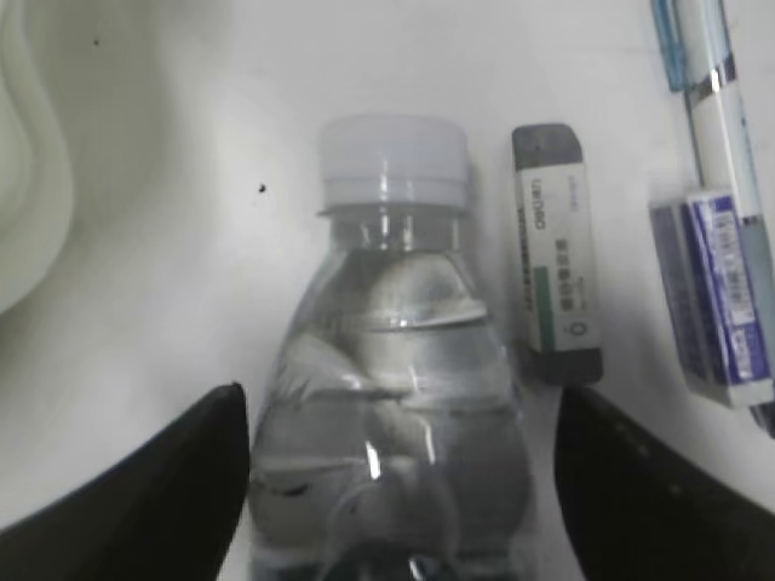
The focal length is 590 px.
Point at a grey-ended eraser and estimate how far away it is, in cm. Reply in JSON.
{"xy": [556, 271], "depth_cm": 14.8}
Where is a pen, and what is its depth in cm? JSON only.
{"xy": [710, 72], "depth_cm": 15.3}
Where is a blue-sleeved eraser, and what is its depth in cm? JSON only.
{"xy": [715, 297], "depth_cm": 14.1}
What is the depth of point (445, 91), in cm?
15.8
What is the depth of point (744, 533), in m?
0.070
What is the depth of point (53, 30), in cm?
15.4
